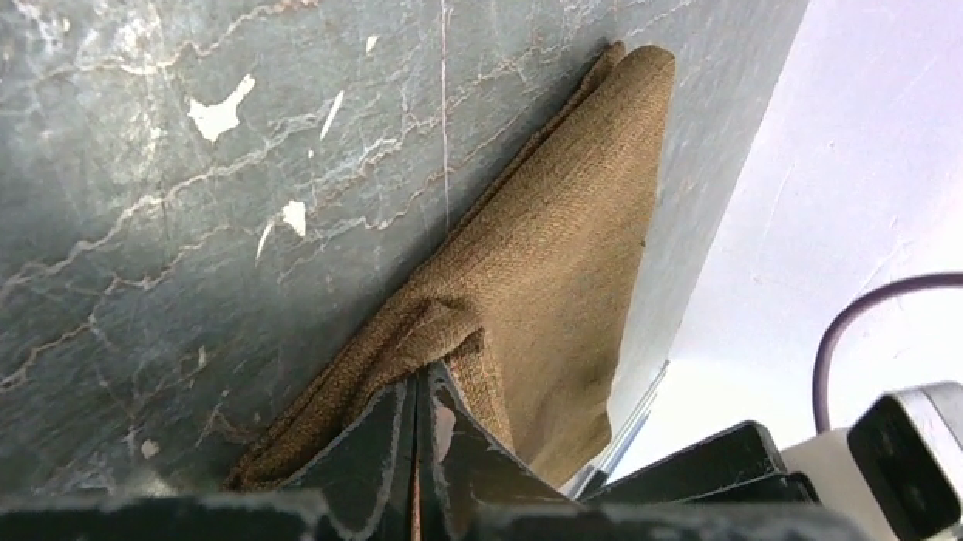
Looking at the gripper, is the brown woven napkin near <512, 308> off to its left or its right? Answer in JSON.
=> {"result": "right"}
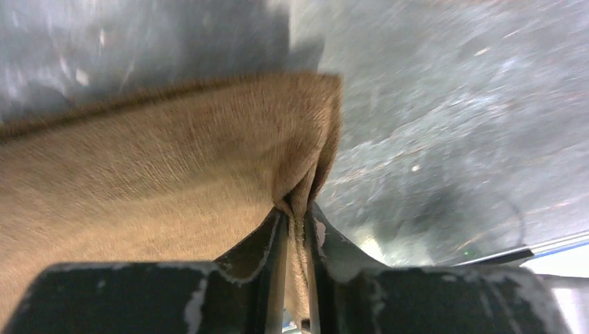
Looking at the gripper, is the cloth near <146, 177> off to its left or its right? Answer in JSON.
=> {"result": "left"}
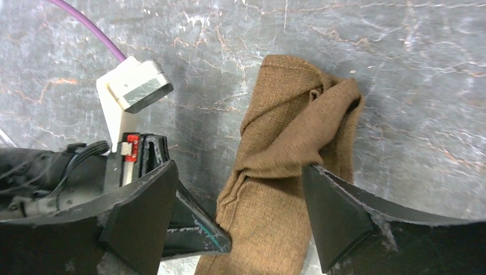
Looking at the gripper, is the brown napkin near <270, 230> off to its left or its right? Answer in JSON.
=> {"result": "right"}
